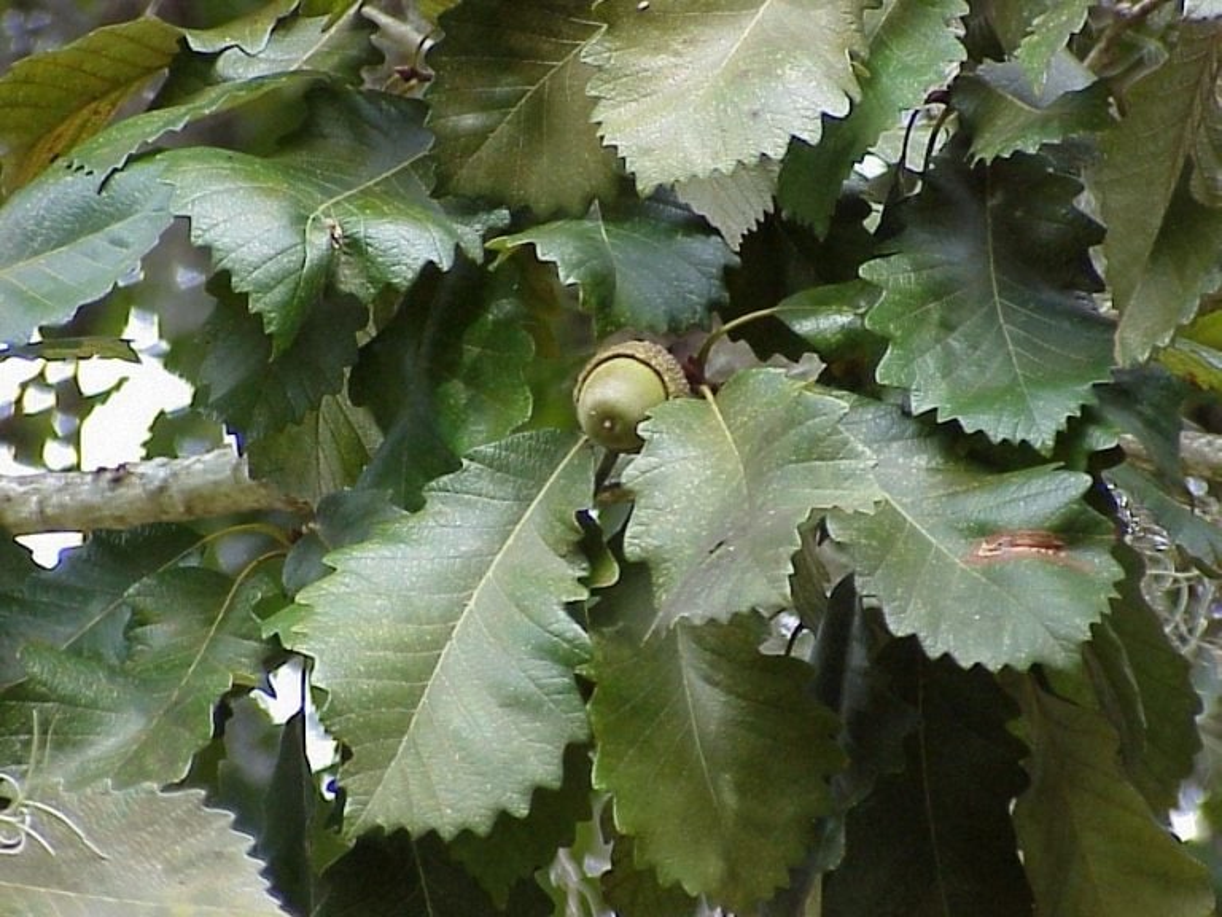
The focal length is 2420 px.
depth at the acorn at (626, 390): 46.6 cm
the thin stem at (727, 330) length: 1.9 cm
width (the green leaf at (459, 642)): 5.1 cm
